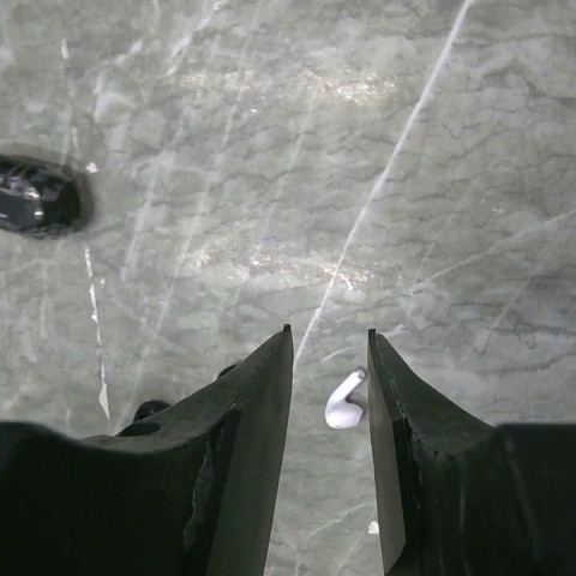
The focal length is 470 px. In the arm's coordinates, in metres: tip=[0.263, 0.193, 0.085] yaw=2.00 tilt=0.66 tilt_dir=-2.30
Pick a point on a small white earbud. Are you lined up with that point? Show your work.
Small white earbud: pixel (342, 414)
Going straight down, the gripper lands at: (383, 283)
Error right in the image: about -0.017 m
Error up in the image: about -0.065 m
Image right, in the arm's axes = (cos(yaw), sin(yaw)) = (cos(2.00), sin(2.00)) = (-0.416, 0.909)
Image up, in the arm's axes = (-sin(yaw), cos(yaw)) = (-0.909, -0.416)
Move = error right * image right + error up * image up = -0.017 * (-0.416, 0.909) + (-0.065) * (-0.909, -0.416) = (0.066, 0.012) m
New position = tip + move = (0.263, 0.193) + (0.066, 0.012) = (0.329, 0.205) m
Distance to move = sqrt(0.066^2 + 0.012^2) = 0.067 m
Lined up (within 0.02 m)? 0.067 >= 0.02, so no
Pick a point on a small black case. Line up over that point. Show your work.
Small black case: pixel (19, 195)
Going straight down, the gripper lands at: (383, 283)
Error right in the image: about -0.176 m
Error up in the image: about 0.039 m
Image right, in the arm's axes = (cos(yaw), sin(yaw)) = (cos(2.00), sin(2.00)) = (-0.416, 0.909)
Image up, in the arm's axes = (-sin(yaw), cos(yaw)) = (-0.909, -0.416)
Move = error right * image right + error up * image up = -0.176 * (-0.416, 0.909) + 0.039 * (-0.909, -0.416) = (0.038, -0.176) m
New position = tip + move = (0.263, 0.193) + (0.038, -0.176) = (0.301, 0.017) m
Distance to move = sqrt(0.038^2 + (-0.176)^2) = 0.180 m
Already lined up (within 0.02 m)? 0.180 >= 0.02, so no
